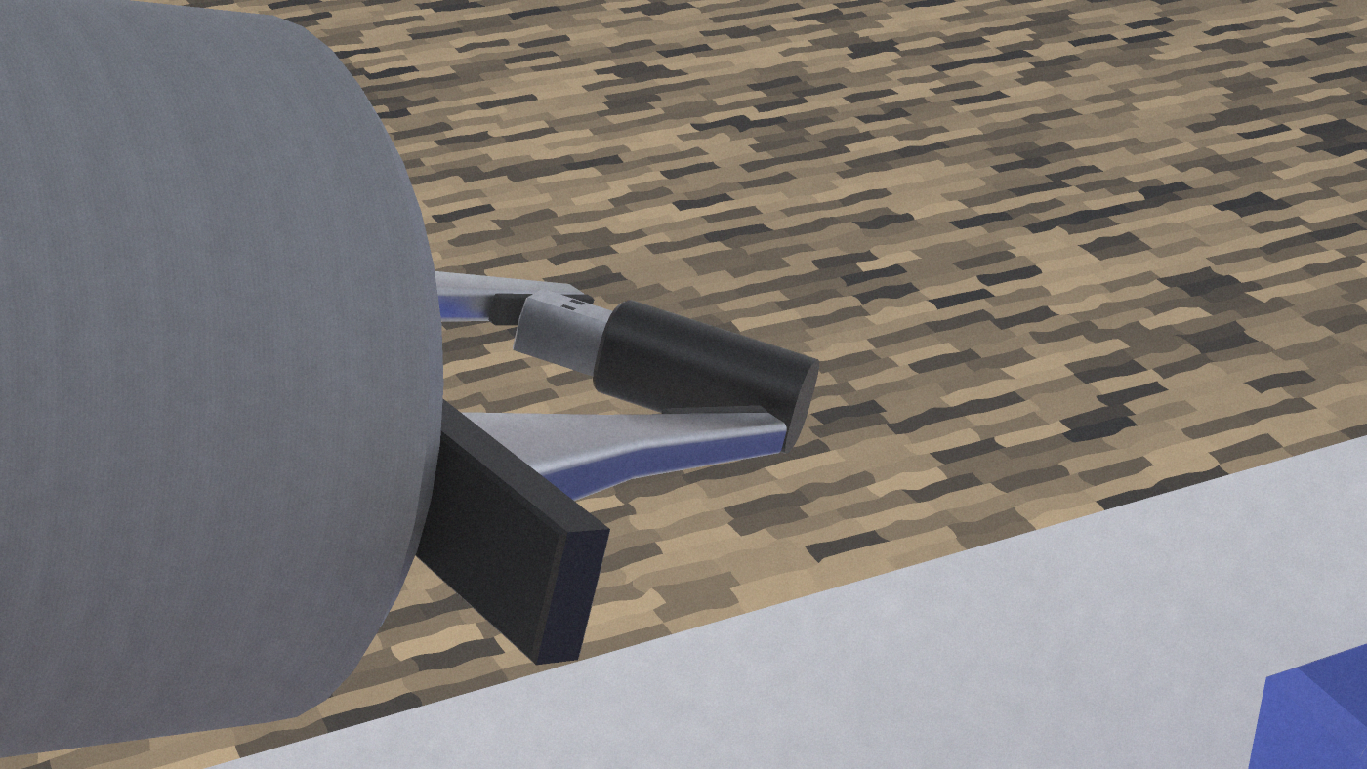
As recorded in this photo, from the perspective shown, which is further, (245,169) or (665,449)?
(665,449)

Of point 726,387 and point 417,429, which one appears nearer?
point 417,429

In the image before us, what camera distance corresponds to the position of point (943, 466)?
233.9cm

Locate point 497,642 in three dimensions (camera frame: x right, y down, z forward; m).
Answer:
(-0.184, 0.255, 2.053)

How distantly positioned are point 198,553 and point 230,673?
1.8 centimetres

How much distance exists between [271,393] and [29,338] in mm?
24

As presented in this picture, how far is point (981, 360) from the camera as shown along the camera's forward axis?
2546 mm

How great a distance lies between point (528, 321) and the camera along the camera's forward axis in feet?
0.900

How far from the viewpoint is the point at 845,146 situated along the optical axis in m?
3.088

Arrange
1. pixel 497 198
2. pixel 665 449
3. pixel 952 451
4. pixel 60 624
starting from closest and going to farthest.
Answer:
pixel 60 624 → pixel 665 449 → pixel 952 451 → pixel 497 198

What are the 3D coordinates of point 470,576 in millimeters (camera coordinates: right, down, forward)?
(-21, 19, 208)

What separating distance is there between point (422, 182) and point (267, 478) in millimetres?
2805

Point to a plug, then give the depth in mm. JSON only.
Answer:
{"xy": [667, 358], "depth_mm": 268}

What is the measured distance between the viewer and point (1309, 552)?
70.3 centimetres

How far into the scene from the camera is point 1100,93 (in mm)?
3278

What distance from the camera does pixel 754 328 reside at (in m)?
2.608

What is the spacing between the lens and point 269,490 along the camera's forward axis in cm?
19.6
